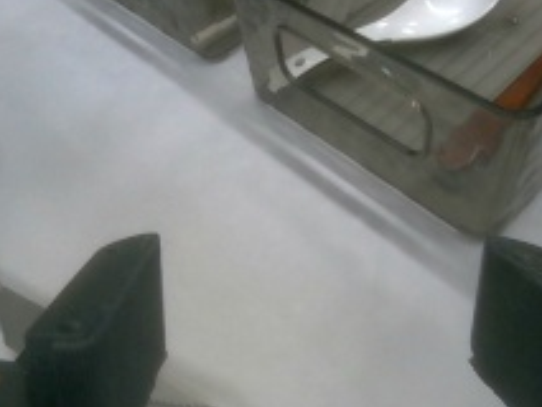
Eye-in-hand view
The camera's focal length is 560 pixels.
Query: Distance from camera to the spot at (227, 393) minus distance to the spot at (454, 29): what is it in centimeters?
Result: -7.9 centimetres
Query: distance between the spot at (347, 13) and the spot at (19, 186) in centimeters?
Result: 20.8 centimetres
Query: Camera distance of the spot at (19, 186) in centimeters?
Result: 29.5 centimetres
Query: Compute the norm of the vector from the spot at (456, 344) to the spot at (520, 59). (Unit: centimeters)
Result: 16.3 centimetres
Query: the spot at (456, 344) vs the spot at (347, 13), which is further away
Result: the spot at (347, 13)
